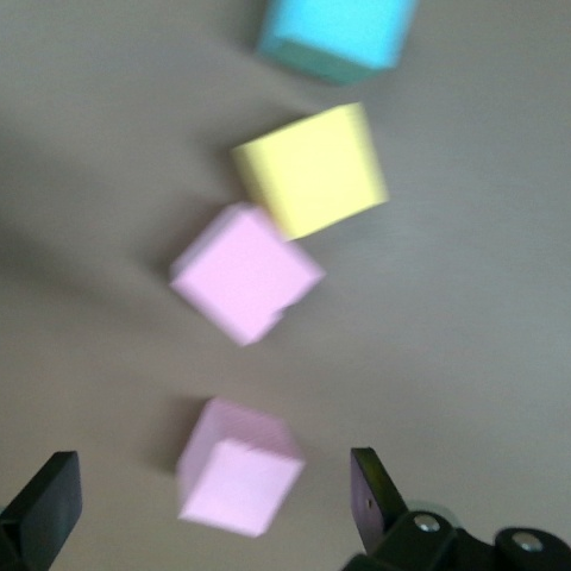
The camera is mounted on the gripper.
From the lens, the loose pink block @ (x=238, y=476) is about 30.2 centimeters away.
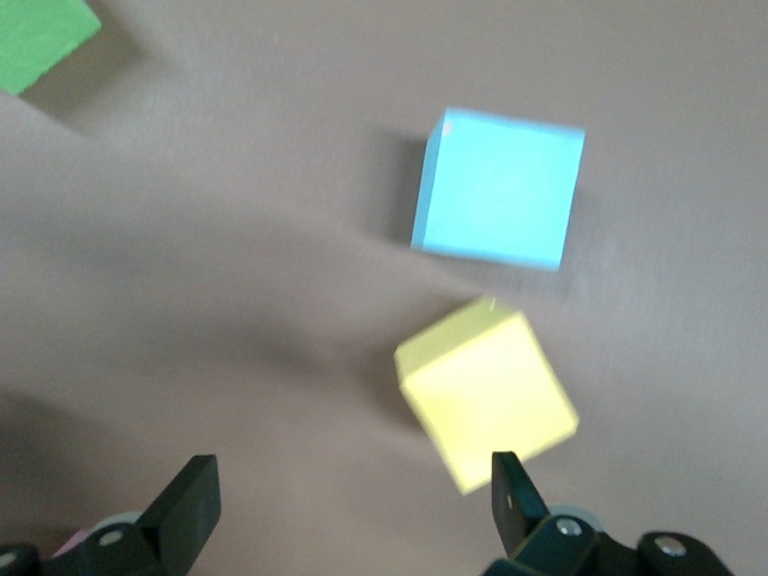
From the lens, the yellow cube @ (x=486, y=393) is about 20.2 centimeters away.
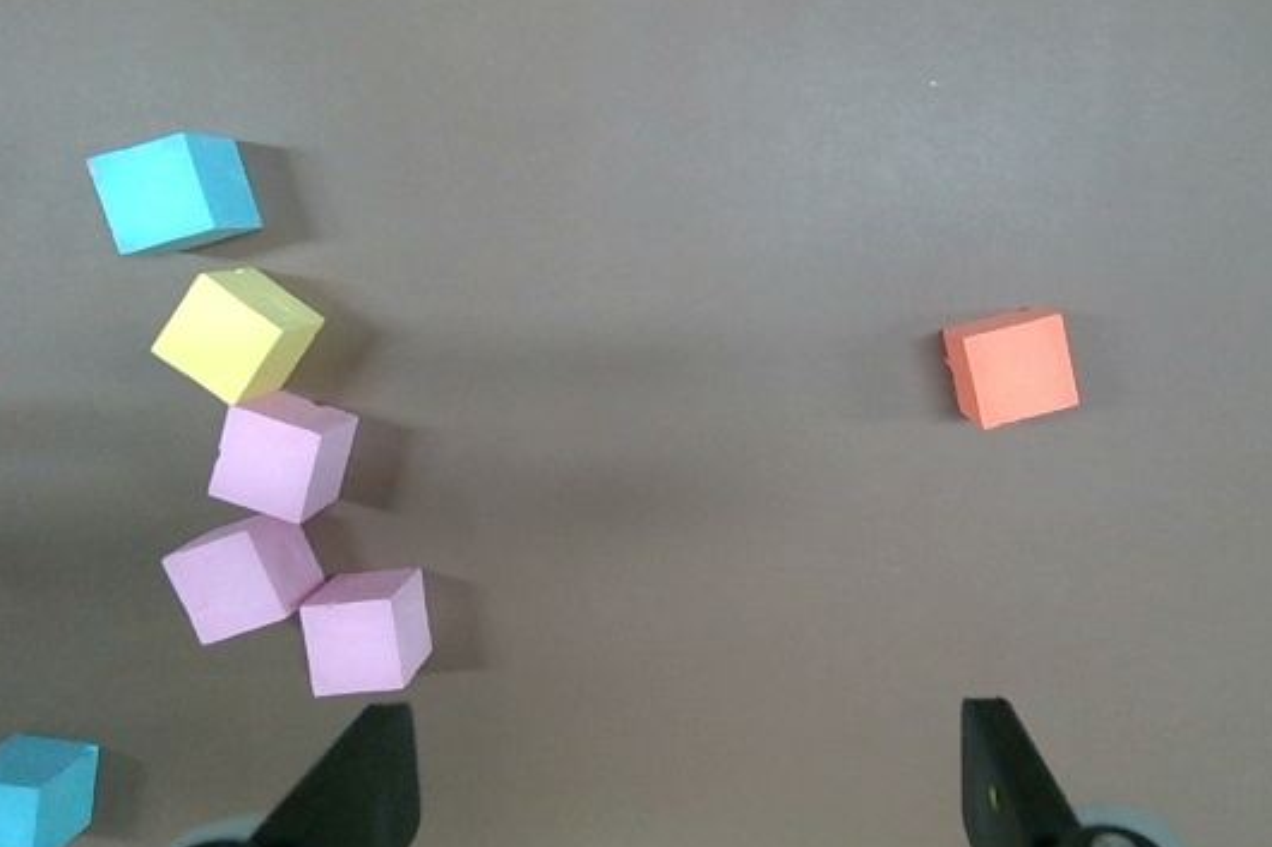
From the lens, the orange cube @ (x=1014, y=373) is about 55.9 centimeters away.
